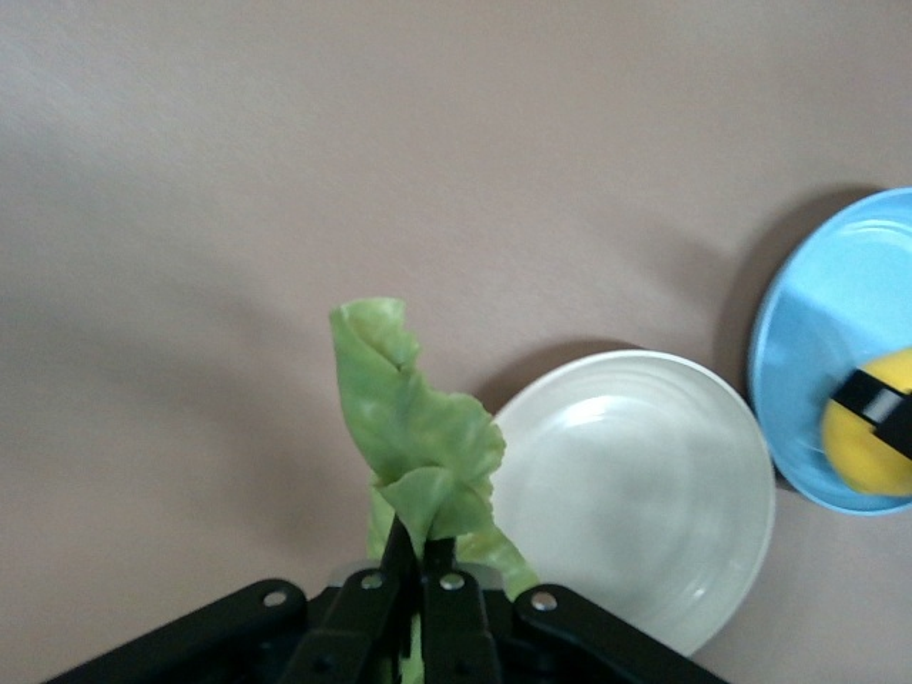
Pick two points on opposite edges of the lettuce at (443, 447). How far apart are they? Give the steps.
Physical size: about 3.3 cm
Edge pixels: (369, 465), (501, 433)
Size in the image = sqrt((501 - 369)^2 + (465 - 433)^2) = 136 px
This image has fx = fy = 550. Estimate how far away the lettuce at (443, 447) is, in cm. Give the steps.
Depth = focal length * physical size / size in the image = 550 * 3.3 / 136 = 13.3 cm
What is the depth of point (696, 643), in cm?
31.2
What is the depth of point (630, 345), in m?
0.308
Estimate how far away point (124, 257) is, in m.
0.248
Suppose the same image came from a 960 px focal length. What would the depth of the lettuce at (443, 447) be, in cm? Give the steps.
Depth = focal length * physical size / size in the image = 960 * 3.3 / 136 = 23.3 cm
